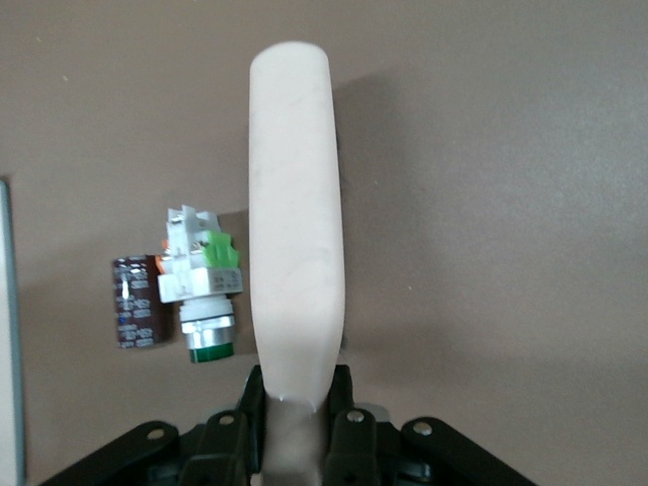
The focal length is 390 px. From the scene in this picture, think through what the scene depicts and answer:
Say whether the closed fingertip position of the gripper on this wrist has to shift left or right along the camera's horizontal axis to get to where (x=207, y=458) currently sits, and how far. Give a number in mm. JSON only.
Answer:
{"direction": "left", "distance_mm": 18}

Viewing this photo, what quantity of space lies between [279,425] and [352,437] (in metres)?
0.041

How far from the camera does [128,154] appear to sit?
9.68 inches

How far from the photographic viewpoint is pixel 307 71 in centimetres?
16.0

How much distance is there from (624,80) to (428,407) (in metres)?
0.175

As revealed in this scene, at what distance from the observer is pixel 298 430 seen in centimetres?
13.6

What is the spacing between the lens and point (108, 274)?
24.6 cm

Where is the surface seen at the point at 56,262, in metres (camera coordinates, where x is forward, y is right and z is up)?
(0.259, -0.180, -0.012)

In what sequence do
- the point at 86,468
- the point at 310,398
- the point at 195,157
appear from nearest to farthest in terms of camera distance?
the point at 86,468 → the point at 310,398 → the point at 195,157

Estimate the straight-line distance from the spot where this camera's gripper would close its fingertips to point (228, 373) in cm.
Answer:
7.3

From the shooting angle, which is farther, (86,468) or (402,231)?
(402,231)

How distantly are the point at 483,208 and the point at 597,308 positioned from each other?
6.6 cm

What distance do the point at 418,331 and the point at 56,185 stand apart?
25.2 centimetres

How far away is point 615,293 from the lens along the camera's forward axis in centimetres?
17.1

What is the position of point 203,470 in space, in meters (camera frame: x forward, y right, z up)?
(0.089, -0.028, -0.051)

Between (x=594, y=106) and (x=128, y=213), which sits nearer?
(x=594, y=106)

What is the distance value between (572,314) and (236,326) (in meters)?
0.168

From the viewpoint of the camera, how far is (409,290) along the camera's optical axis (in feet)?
0.638

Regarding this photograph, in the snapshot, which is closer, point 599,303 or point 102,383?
point 599,303

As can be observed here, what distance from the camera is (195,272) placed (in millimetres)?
193

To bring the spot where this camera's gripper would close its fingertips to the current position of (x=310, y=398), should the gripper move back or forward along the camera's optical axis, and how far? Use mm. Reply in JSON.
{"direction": "back", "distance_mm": 26}

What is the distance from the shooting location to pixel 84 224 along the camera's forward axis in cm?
25.4

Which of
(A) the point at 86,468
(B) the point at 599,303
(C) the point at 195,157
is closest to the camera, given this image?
(A) the point at 86,468

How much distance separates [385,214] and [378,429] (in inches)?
4.37

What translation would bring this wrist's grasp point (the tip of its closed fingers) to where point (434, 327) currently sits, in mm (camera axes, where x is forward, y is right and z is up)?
(26, 63, 19)

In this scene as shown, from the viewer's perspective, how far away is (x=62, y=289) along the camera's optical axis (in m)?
0.256

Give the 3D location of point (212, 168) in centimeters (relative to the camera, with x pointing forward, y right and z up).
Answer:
(22.9, -6.7, 4.5)
